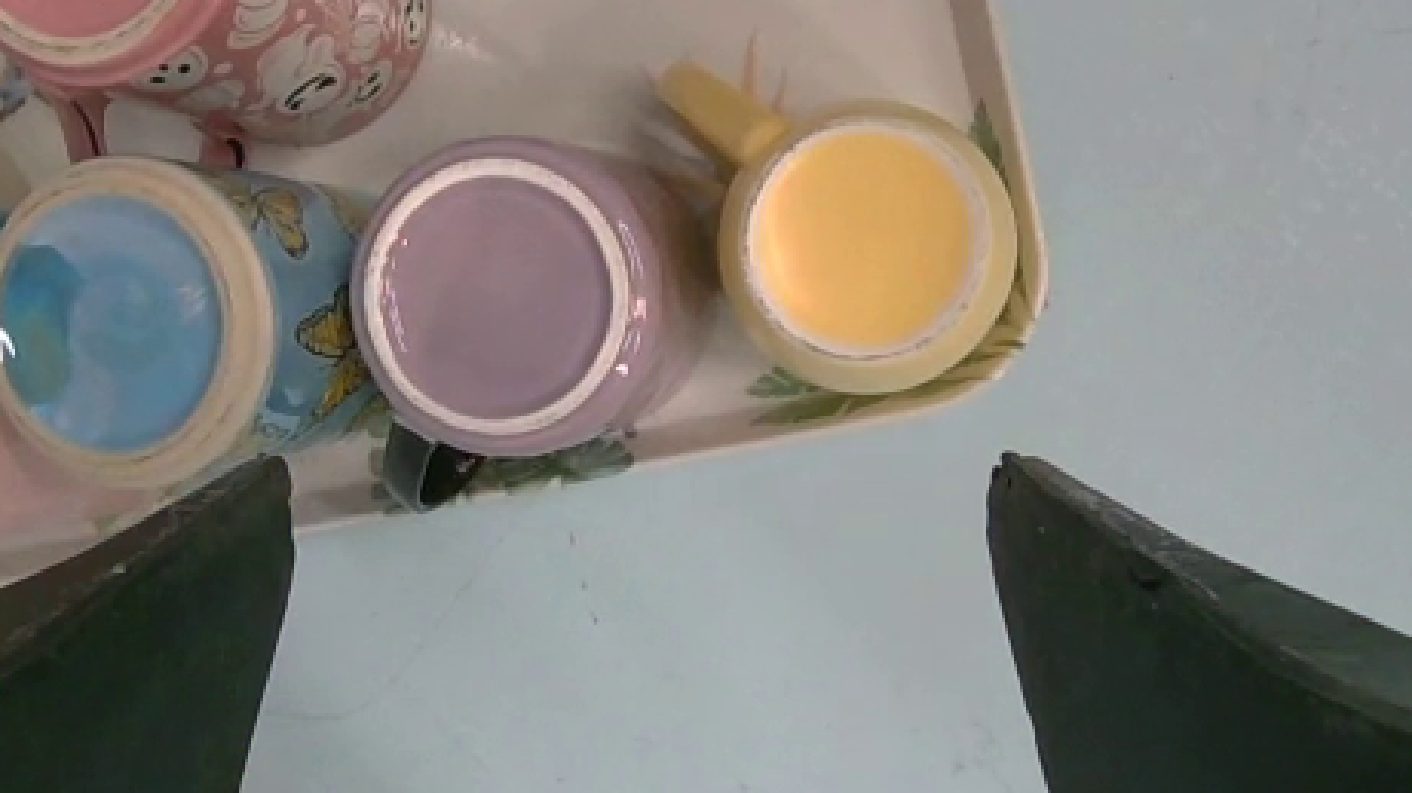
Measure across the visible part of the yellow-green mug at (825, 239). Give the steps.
True size ≈ 6.4 cm
Edges: (799, 377), (851, 106)
Apparent size = √((851 - 799)² + (377 - 106)²) = 276 px
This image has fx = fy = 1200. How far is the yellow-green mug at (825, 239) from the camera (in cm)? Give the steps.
Distance = focal length × true size / apparent size = 1200 × 6.4 / 276 = 27.8 cm
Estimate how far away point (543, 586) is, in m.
0.40
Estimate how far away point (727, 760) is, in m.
0.39
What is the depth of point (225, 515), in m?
0.13
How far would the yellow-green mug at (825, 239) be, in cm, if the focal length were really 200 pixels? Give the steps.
Distance = focal length × true size / apparent size = 200 × 6.4 / 276 = 4.6 cm
